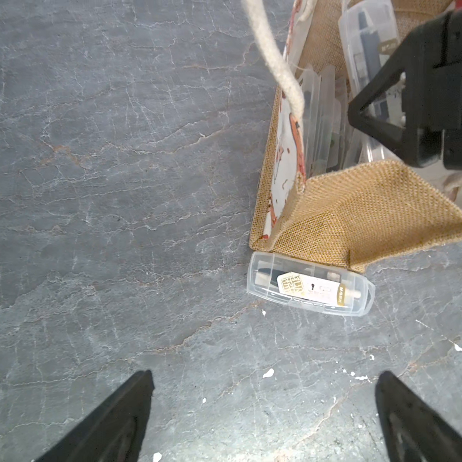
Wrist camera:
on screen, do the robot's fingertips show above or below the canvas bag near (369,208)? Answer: below
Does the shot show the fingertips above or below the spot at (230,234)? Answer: below
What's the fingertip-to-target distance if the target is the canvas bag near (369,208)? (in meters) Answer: 0.163 m
